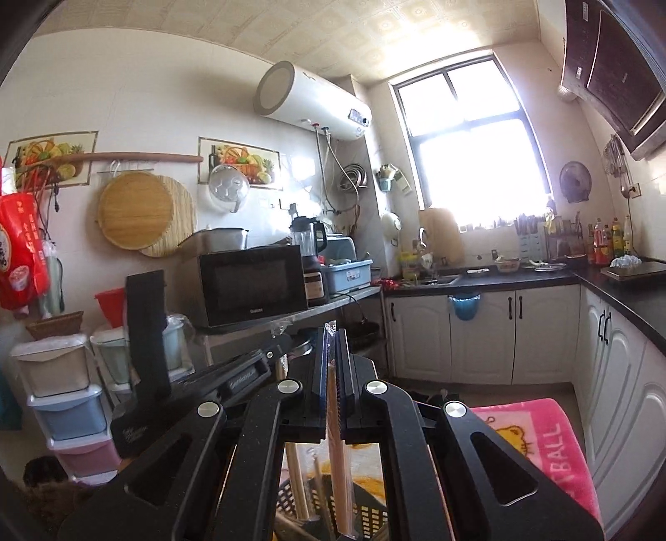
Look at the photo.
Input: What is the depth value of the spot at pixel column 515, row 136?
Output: About 1418 mm.
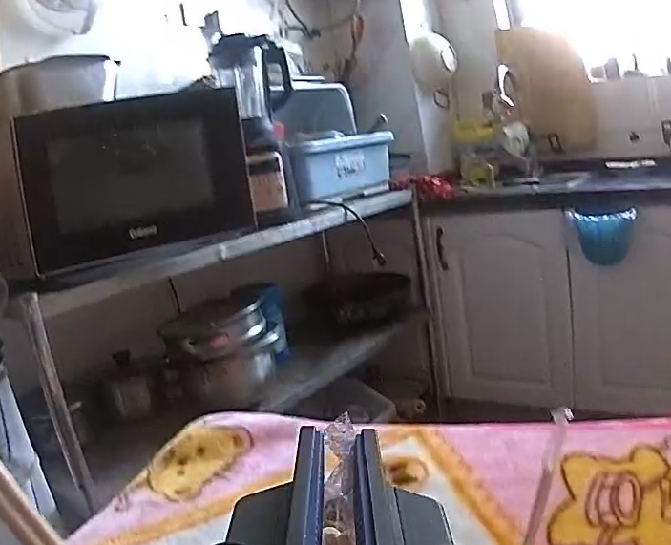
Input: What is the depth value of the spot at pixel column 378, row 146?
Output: About 1626 mm.
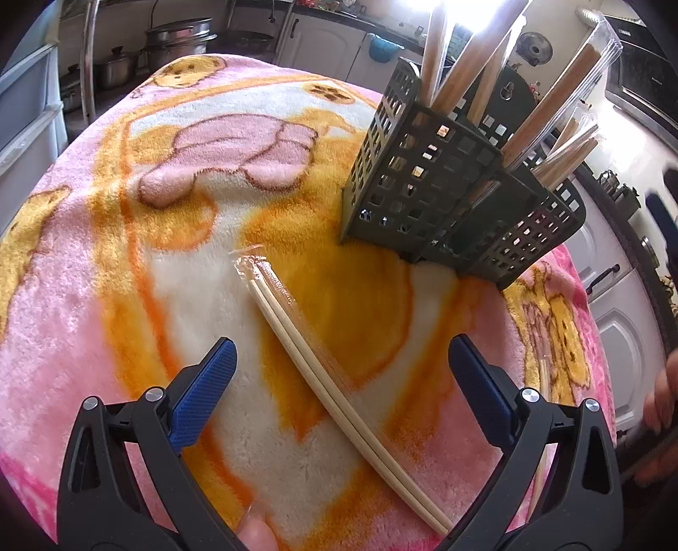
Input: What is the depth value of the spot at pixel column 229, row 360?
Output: About 103 mm.
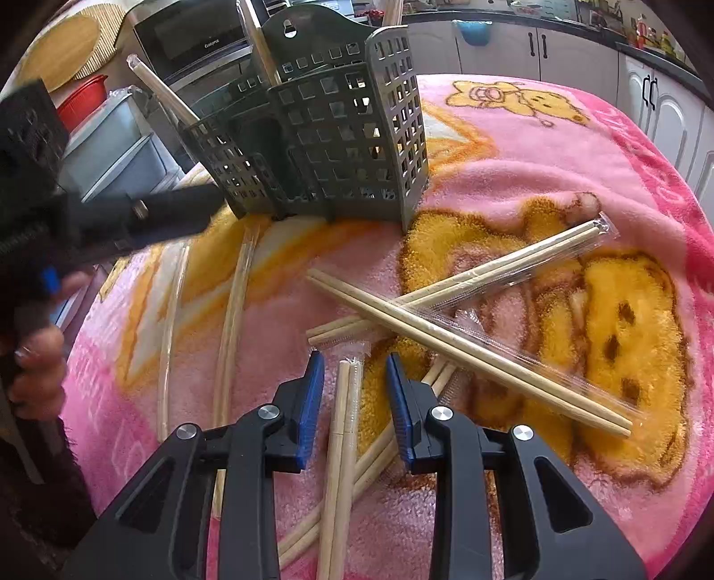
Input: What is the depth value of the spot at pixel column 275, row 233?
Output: About 207 mm.
